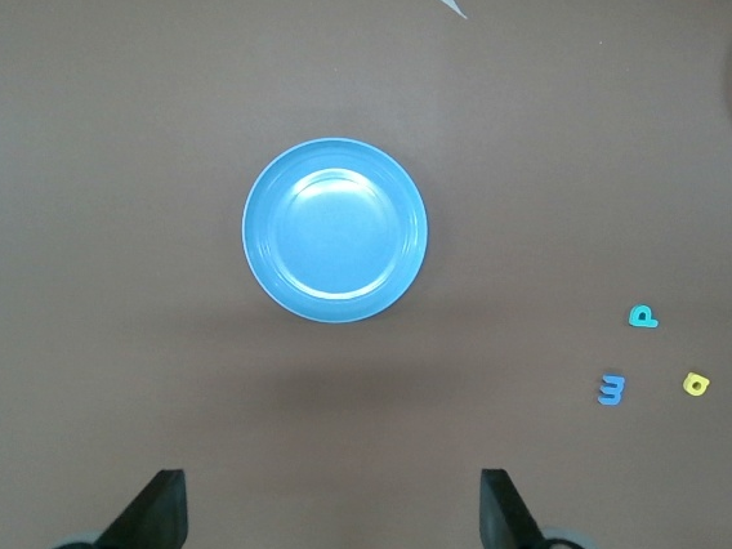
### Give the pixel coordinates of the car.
This photo doesn't show any car.

